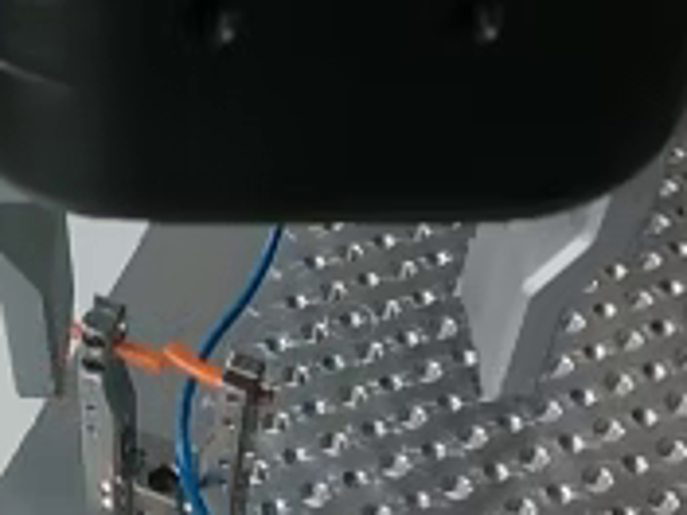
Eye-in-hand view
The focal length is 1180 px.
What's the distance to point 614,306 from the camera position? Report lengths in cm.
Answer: That's 43.4 centimeters.
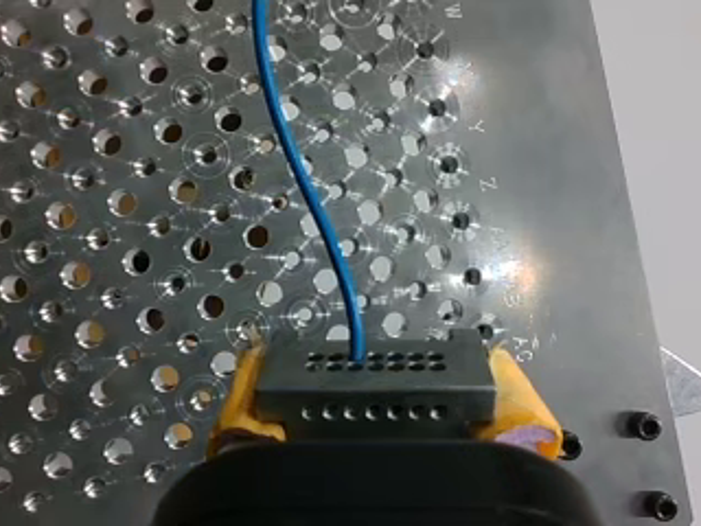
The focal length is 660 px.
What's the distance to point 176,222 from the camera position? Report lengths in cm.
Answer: That's 22.2 centimeters.
